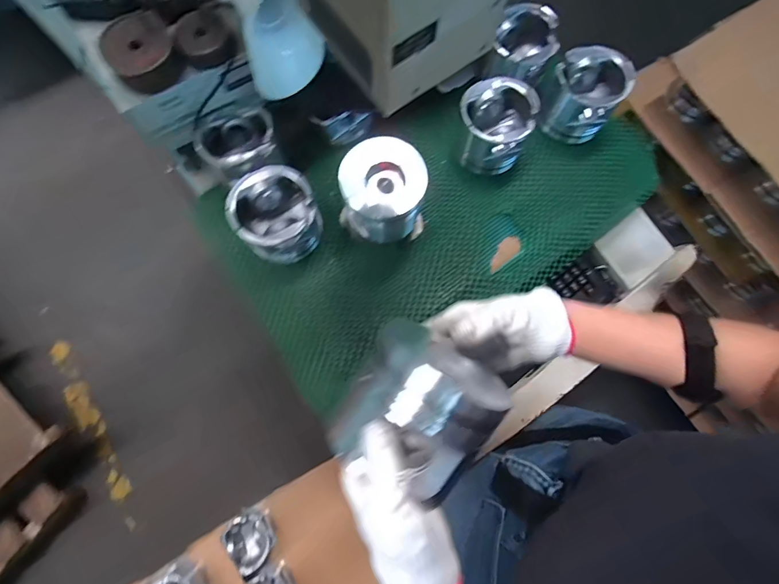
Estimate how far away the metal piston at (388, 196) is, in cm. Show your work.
Edges: (382, 136), (382, 243)
Actual span ≈ 15.3 cm
Span in pixels = 243 - 136 = 107 px
Focal length ≈ 400 px
Distance from the camera = focal length * actual span / span in pixels = 400 * 15.3 / 107 = 57.2 cm
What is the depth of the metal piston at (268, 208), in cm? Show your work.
Edges: (279, 164), (279, 264)
Actual span ≈ 14.5 cm
Span in pixels = 264 - 164 = 100 px
Distance from the camera = focal length * actual span / span in pixels = 400 * 14.5 / 100 = 58.0 cm
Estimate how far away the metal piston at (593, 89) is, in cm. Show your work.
Edges: (614, 49), (549, 137)
Actual span ≈ 17.7 cm
Span in pixels = sqrt((614 - 549)^2 + (137 - 49)^2) = 109 px
Distance from the camera = focal length * actual span / span in pixels = 400 * 17.7 / 109 = 65.0 cm
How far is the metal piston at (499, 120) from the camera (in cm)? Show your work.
Edges: (498, 76), (498, 175)
Actual span ≈ 15.5 cm
Span in pixels = 175 - 76 = 99 px
Distance from the camera = focal length * actual span / span in pixels = 400 * 15.5 / 99 = 62.6 cm
